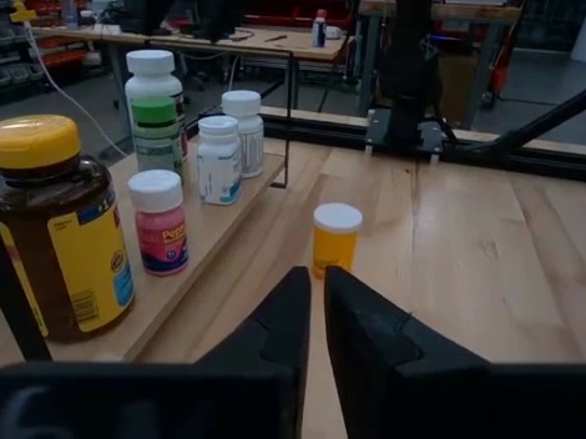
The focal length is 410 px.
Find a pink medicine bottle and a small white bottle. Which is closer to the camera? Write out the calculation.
Pink medicine bottle: at (153, 185), depth ≈ 29.3 cm
Small white bottle: at (240, 101), depth ≈ 43.9 cm
Compare the depths: 29.3 < 43.9
Closer to the camera: pink medicine bottle
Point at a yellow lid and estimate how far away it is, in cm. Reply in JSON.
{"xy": [29, 141], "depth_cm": 20.8}
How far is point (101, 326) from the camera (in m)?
0.269
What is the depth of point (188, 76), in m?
3.739
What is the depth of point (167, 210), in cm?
29.8
